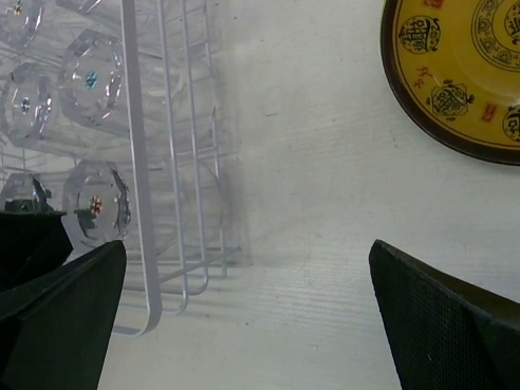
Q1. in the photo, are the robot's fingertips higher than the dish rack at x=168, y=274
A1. yes

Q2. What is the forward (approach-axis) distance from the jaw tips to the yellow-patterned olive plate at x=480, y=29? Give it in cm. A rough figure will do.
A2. 13 centimeters

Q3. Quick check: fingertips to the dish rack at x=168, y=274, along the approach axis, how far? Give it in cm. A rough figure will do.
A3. 10 centimeters

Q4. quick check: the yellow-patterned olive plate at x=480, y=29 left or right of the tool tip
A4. right

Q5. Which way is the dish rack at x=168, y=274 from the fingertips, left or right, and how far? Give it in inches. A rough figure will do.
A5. left by 3 inches

